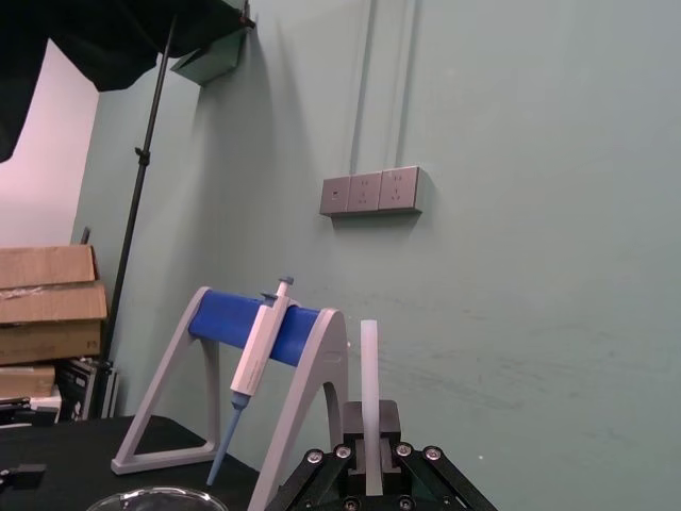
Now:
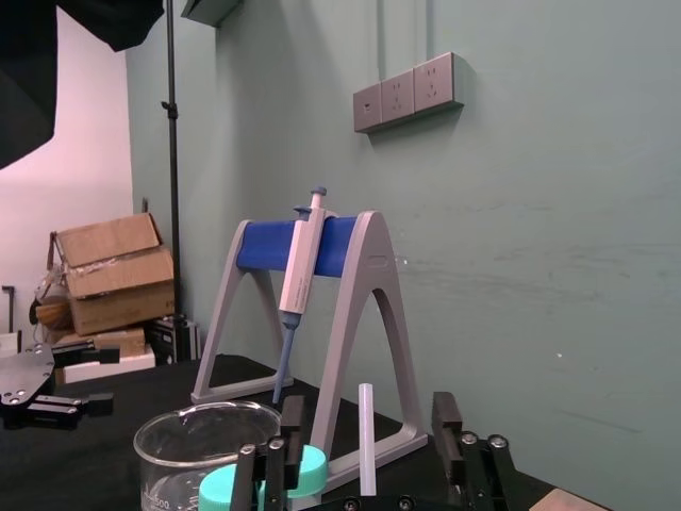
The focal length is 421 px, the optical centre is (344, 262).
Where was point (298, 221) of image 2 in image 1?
[263, 306]
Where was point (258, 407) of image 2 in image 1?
[207, 498]
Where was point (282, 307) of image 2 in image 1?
[234, 386]
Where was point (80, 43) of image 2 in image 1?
[56, 65]
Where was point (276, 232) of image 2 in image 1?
[236, 308]
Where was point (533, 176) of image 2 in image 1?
[474, 287]
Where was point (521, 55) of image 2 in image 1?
[475, 183]
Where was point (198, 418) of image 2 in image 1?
[141, 503]
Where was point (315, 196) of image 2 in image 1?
[282, 284]
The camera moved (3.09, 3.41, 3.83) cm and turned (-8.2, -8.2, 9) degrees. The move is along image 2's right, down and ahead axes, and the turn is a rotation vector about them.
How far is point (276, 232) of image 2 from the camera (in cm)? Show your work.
Match in image 1: (236, 308)
Lens distortion: small
Corrected for the turn = (236, 308) rotated by (8.2, 8.2, -9) degrees = (302, 258)
Parallax in x = 302 - 276 = 26 px
Pixels from centre = 302 - 344 = -42 px
Depth = (focal length · move right - pixels from centre · move ahead) / parallax = (421 · 3.09 - (-42) · 3.83) / 26 = (1300.89 - (-160.86)) / 26 = 1461.75 / 26 = 56.2 cm
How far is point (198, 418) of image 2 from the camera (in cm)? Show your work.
Match in image 1: (141, 503)
Lens distortion: small
Corrected for the turn = (141, 503) rotated by (8.2, 8.2, -9) degrees = (252, 440)
Parallax in x = 252 - 198 = 54 px
Pixels from centre = 252 - 344 = -92 px
Depth = (focal length · move right - pixels from centre · move ahead) / parallax = (421 · 3.09 - (-92) · 3.83) / 54 = (1300.89 - (-352.36)) / 54 = 1653.25 / 54 = 30.6 cm
